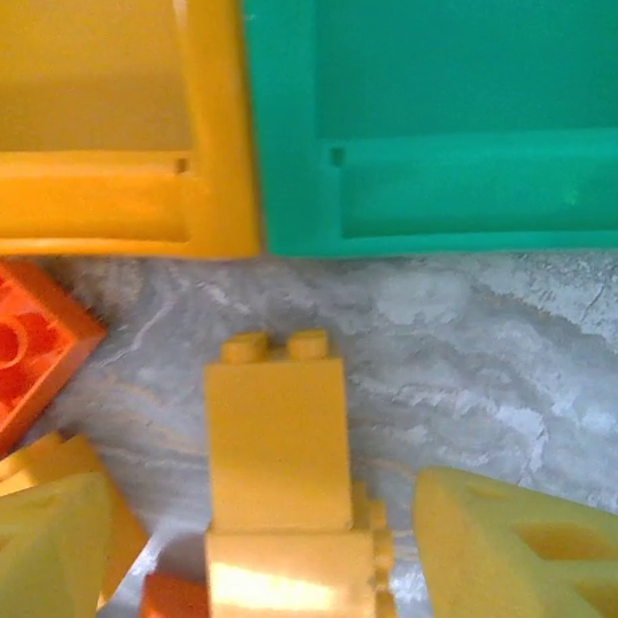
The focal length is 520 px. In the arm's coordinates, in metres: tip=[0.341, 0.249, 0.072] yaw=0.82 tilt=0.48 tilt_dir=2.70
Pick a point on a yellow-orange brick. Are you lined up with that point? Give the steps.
Yellow-orange brick: pixel (277, 444)
Where the gripper would land: (278, 455)
Offset right in the image ≈ 0.000 m
Offset up in the image ≈ 0.003 m
Image right, in the arm's axes = (cos(yaw), sin(yaw)) = (cos(0.82), sin(0.82)) = (0.682, 0.731)
Image up, in the arm's axes = (-sin(yaw), cos(yaw)) = (-0.731, 0.682)
Move = offset right × image right + offset up × image up = 0.000 × (0.682, 0.731) + 0.003 × (-0.731, 0.682) = (-0.002, 0.002) m
Goal = tip + move = (0.341, 0.249) + (-0.002, 0.002) = (0.339, 0.251) m
Distance to move = √((-0.002)² + 0.002²) = 0.003 m
Lined up (within 0.02 m)? 0.003 < 0.02, so yes
